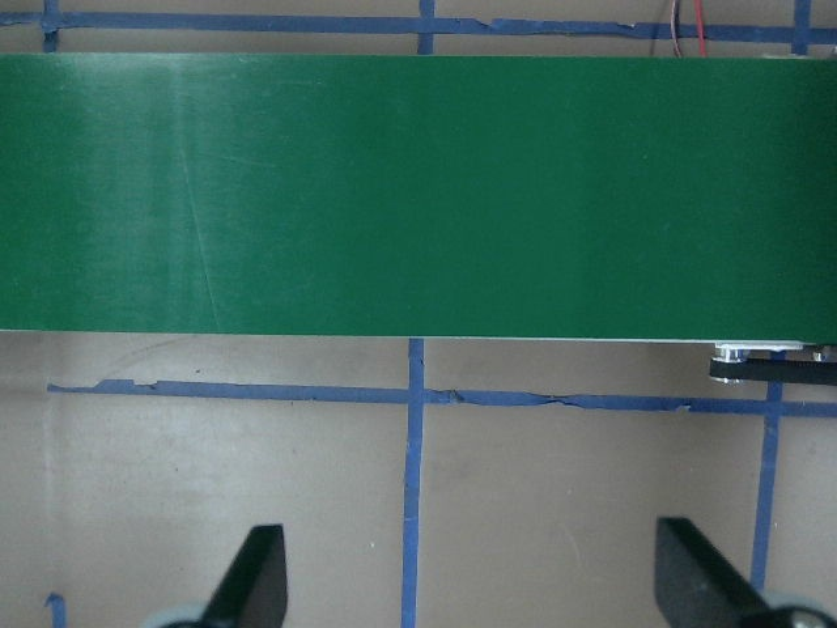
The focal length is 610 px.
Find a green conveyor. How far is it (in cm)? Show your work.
Position in the image: (518, 196)
Endpoints: (416, 335), (420, 58)
Span in pixels = √((420 - 416)² + (335 - 58)²) = 277 px
True span ≈ 14.7 cm
Depth = focal length × true span / span in pixels = 610 × 14.7 / 277 = 32.4 cm
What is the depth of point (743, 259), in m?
0.326
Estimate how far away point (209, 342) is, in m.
0.409
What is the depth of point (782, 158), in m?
0.322
